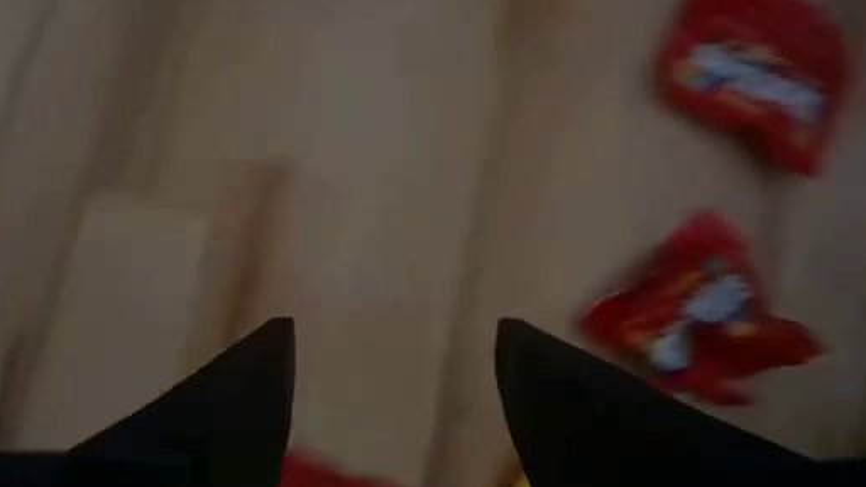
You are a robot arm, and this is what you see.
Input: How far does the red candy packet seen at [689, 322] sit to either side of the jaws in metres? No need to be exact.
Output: right 0.11
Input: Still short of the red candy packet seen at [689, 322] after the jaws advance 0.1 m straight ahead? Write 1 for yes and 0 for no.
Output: 0
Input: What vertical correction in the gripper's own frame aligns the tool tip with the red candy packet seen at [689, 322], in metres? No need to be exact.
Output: down 0.04
